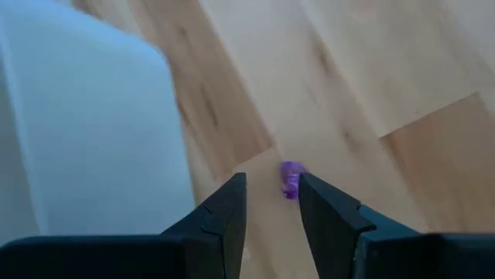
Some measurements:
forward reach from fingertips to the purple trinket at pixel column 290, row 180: 17 mm
